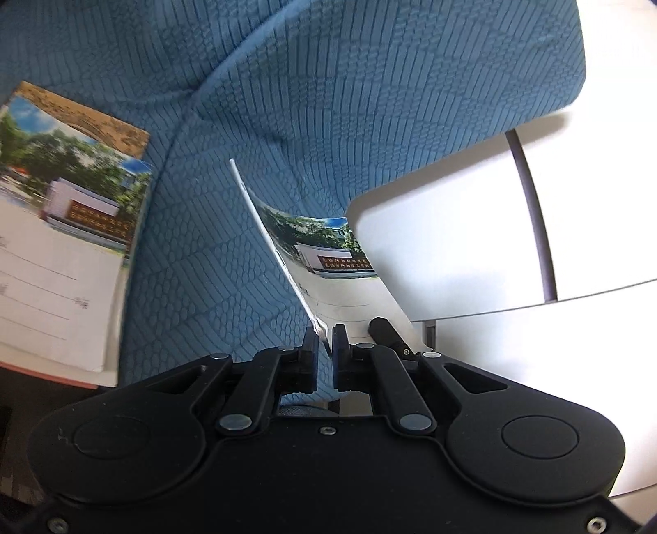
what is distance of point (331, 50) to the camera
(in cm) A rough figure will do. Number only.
31
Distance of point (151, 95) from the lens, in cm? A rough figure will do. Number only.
29
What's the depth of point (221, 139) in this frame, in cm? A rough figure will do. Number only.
38
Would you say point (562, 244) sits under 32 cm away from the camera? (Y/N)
N
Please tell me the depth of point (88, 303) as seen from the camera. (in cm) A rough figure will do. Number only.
18
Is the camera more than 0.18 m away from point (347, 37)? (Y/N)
Y
